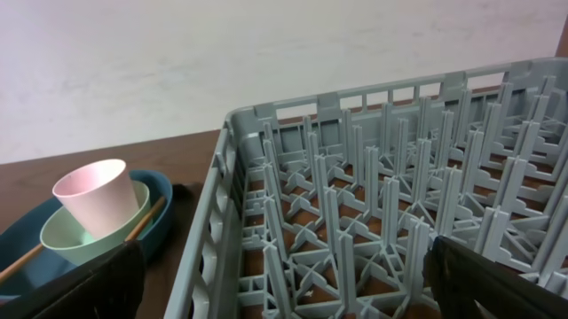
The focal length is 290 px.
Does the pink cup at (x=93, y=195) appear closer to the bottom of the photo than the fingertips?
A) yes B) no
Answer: B
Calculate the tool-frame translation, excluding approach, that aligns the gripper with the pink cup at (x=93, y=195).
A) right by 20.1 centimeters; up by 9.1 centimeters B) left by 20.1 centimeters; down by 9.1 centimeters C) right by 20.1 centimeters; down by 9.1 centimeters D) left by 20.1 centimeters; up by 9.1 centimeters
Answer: B
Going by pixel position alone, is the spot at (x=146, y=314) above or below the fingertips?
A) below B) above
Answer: A
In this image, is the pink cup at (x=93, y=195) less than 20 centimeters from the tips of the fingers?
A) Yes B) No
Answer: B
